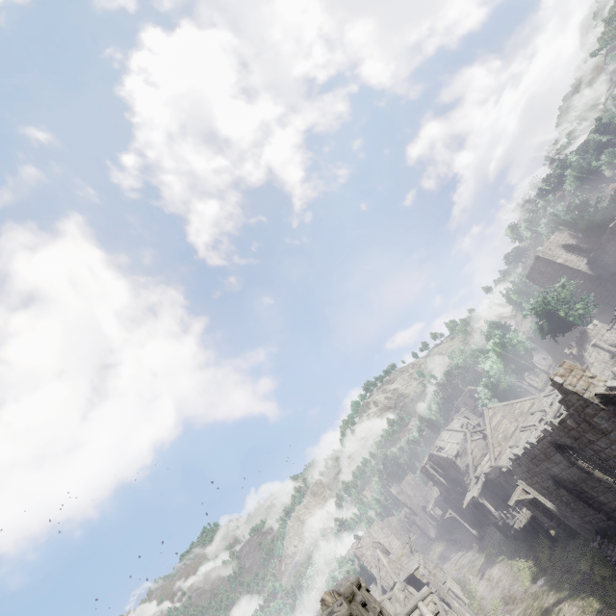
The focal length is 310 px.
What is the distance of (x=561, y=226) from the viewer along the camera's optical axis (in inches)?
1585

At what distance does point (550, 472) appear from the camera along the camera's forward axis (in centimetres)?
1772

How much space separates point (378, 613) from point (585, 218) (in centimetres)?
4462

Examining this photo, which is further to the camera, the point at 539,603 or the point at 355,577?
the point at 539,603

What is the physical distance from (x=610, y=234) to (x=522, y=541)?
3066 centimetres

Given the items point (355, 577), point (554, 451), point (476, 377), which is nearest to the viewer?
point (355, 577)

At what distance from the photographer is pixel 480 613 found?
86.3ft

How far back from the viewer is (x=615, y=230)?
30.4 meters

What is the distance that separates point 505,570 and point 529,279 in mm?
31264

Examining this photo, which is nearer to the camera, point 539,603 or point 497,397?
point 539,603

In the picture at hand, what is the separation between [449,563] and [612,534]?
4152 centimetres

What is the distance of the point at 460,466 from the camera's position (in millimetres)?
42594

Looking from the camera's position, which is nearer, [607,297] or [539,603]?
[539,603]

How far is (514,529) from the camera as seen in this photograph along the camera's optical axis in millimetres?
25719

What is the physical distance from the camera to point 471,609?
1160 inches

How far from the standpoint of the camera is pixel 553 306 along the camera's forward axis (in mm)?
31344

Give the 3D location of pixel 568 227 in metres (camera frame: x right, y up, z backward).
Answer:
(33.52, 10.35, -39.66)

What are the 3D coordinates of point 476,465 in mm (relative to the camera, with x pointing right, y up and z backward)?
(21406, -19943, -39031)

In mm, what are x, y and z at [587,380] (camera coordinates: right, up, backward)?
(11426, -2969, -12586)

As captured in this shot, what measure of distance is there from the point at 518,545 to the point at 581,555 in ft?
45.5

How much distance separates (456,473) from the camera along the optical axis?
4562 cm

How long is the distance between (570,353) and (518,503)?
1415cm

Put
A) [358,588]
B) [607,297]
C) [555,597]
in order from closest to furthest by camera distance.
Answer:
1. [358,588]
2. [555,597]
3. [607,297]
